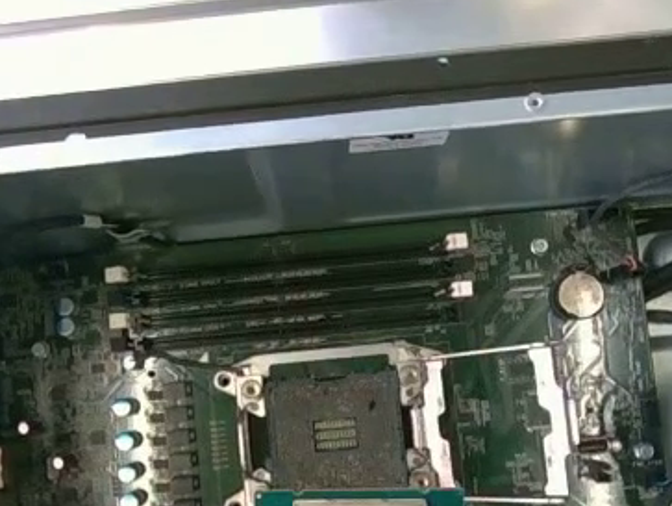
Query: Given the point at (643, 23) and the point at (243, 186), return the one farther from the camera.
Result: the point at (643, 23)
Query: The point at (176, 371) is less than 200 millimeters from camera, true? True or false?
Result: false
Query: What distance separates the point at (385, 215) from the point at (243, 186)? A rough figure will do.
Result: 85 millimeters
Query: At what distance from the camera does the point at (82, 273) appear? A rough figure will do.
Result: 330 millimeters
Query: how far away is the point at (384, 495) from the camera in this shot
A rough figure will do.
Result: 160 millimeters
